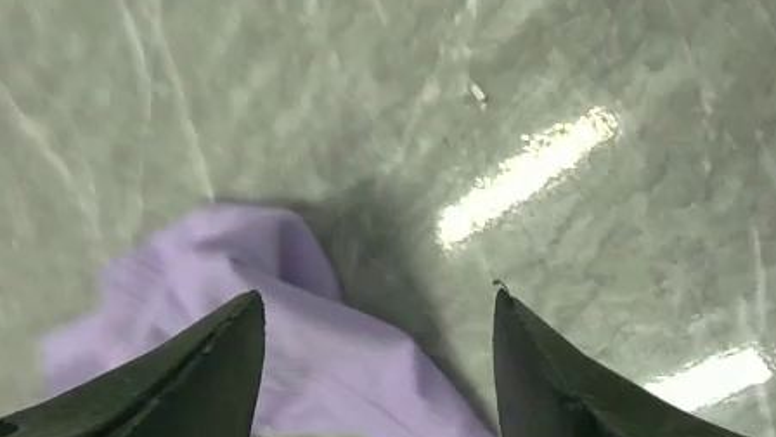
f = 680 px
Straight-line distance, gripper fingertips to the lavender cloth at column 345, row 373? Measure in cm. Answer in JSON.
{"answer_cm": 14.7}
